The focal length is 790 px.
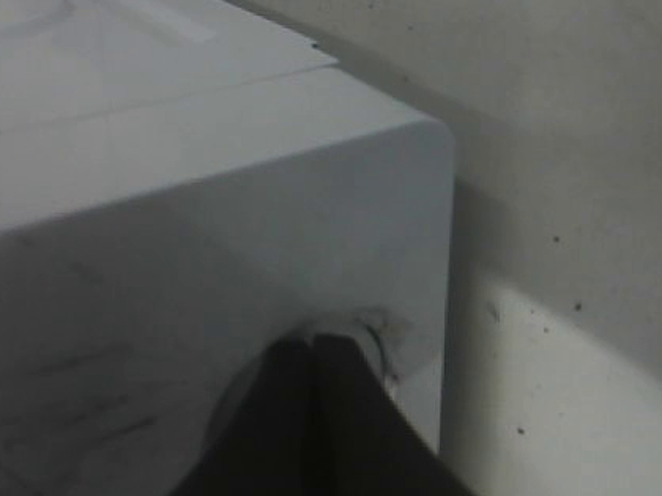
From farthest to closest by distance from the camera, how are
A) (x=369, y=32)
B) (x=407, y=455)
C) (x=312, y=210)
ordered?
(x=369, y=32) → (x=312, y=210) → (x=407, y=455)

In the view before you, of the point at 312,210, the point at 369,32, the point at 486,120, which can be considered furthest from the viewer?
the point at 369,32

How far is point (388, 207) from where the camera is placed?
0.118 m

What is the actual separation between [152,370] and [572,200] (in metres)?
0.071

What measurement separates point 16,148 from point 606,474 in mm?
109

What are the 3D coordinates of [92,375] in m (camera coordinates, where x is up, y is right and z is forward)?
(-0.016, -0.030, 0.100)

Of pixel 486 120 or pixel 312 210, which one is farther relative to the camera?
pixel 486 120

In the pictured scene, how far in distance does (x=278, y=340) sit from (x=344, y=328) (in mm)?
12

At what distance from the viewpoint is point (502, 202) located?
142mm

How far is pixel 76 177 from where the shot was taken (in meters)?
0.097

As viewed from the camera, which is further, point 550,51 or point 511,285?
point 511,285

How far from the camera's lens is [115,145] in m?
0.106

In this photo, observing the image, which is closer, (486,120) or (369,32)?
(486,120)

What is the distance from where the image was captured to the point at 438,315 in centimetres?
13.3

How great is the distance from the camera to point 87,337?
0.321 ft

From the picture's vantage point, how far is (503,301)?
0.492ft

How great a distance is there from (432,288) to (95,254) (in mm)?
58

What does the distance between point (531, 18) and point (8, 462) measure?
3.87 inches

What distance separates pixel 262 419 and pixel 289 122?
4.4 centimetres

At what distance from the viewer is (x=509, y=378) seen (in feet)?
0.509

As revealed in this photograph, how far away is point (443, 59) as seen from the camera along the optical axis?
0.145 metres

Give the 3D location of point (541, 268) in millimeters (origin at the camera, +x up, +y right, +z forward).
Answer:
(-3, 36, 139)

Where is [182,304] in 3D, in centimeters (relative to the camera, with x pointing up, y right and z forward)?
(-0.7, -2.0, 10.4)
